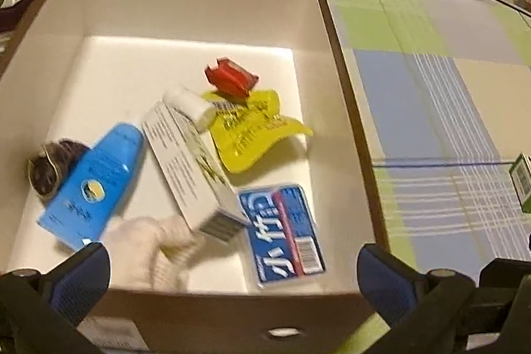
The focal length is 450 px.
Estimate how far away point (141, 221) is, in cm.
26.6
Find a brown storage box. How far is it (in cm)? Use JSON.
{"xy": [121, 25], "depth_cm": 44.9}
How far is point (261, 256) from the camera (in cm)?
28.1
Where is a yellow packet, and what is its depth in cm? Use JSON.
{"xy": [244, 130], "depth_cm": 36.6}
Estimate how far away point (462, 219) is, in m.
0.351
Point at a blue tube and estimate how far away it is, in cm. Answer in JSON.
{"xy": [88, 197], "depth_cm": 30.4}
